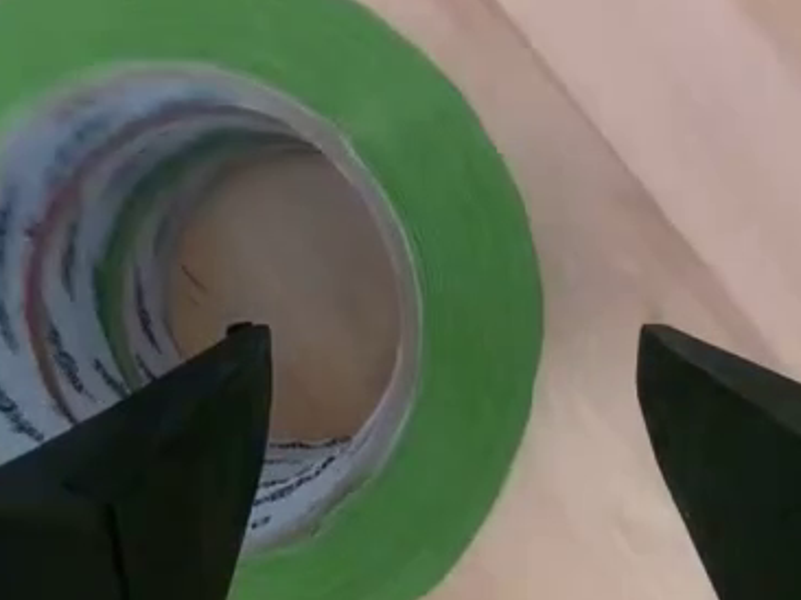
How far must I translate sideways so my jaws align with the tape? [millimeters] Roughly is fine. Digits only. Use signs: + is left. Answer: +46
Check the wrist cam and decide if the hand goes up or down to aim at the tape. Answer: up
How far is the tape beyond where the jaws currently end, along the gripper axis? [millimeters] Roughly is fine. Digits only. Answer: 12
